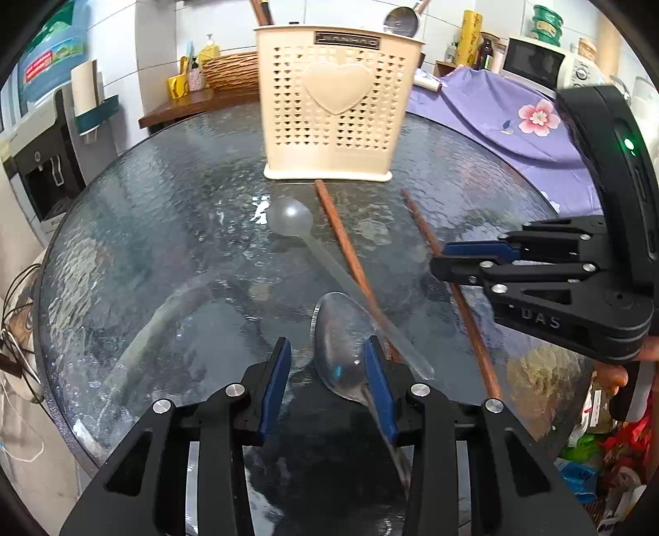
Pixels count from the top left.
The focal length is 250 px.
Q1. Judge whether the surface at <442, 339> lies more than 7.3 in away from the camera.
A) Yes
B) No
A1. B

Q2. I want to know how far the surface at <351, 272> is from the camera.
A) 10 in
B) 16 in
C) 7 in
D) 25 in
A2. C

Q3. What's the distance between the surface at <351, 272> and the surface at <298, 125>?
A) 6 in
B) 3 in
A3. A

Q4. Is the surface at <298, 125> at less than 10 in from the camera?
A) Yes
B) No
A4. A

